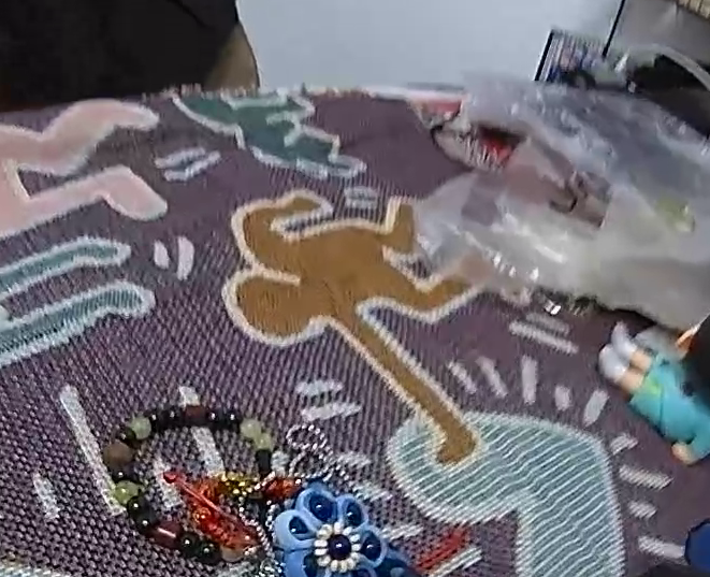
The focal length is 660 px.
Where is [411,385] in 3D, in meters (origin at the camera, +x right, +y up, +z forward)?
(0.025, -0.042, 0.289)

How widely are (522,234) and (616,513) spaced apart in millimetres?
161

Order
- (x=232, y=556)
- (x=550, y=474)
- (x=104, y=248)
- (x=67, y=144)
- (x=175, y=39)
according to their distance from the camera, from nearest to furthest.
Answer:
(x=232, y=556)
(x=550, y=474)
(x=104, y=248)
(x=67, y=144)
(x=175, y=39)

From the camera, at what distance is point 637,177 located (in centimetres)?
41.3

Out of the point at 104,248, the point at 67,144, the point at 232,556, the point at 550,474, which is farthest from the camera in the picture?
the point at 67,144

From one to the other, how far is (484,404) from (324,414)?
0.253 feet

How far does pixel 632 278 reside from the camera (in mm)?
317

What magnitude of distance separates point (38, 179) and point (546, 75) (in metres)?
0.590

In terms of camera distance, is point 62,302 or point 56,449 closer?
point 56,449

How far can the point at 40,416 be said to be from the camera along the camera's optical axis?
22.3cm

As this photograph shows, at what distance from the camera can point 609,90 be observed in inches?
18.34

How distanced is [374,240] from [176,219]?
4.28 inches

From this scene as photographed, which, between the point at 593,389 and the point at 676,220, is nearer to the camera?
the point at 593,389

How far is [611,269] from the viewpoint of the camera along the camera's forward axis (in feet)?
1.022

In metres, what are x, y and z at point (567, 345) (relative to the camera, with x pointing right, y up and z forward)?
(0.117, -0.025, 0.352)

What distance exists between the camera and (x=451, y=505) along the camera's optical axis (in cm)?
24.2

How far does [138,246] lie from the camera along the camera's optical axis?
0.320 meters

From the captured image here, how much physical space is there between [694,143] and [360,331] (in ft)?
0.896

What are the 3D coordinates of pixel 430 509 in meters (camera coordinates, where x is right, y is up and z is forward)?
(0.030, -0.081, 0.238)

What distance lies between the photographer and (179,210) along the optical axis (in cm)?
35.6

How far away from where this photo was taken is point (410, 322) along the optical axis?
0.323m

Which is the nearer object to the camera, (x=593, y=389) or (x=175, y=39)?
(x=593, y=389)

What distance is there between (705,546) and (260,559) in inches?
5.84
